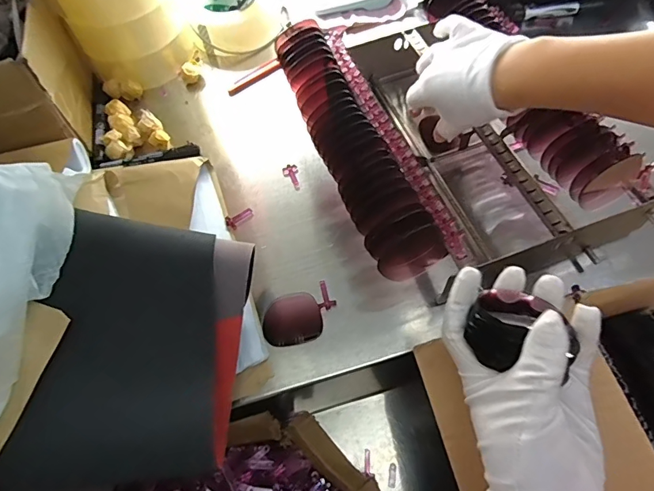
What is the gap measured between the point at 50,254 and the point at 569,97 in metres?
0.400

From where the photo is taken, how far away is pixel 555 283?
28.9 cm

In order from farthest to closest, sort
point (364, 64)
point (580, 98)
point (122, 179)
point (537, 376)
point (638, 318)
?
point (364, 64) > point (122, 179) > point (638, 318) > point (580, 98) > point (537, 376)

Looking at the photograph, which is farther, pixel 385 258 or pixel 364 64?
pixel 364 64

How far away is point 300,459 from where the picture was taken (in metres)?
0.390

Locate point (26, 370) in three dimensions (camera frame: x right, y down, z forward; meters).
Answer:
(-0.213, 0.089, 0.307)

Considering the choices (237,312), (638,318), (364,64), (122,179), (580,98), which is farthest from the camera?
(364,64)

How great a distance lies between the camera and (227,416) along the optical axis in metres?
0.342

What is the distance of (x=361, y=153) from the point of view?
361mm

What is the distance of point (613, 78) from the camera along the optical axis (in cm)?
27.6

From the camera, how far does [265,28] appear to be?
0.586 meters

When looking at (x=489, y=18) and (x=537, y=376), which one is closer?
(x=537, y=376)

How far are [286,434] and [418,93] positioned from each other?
13.02 inches

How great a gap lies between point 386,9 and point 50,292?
1.814 feet

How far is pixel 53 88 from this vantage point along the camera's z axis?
1.434 ft

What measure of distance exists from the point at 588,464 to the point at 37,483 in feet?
1.180

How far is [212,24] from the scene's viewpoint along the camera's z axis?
566 millimetres

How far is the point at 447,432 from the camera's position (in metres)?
0.332

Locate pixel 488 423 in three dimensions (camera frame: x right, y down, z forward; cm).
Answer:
(9.5, 10.5, 25.5)

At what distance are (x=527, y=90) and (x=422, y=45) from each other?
8.20 inches

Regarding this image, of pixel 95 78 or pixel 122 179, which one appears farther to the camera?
pixel 95 78

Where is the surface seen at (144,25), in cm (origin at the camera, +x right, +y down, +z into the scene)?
(-22.2, -26.6, 52.4)

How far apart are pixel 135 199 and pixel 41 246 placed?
12.1 cm
